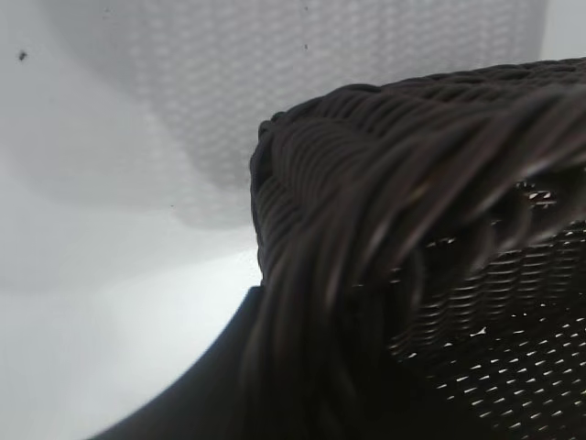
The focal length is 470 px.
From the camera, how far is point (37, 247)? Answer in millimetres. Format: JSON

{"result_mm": 223}

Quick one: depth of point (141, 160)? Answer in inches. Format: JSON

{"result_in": 9.0}

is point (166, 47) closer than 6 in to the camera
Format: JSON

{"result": false}

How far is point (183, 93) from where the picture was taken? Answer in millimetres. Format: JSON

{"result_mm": 226}

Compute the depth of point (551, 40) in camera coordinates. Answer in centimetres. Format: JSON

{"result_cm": 30.6}

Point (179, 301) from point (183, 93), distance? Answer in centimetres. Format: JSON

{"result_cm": 11.4}

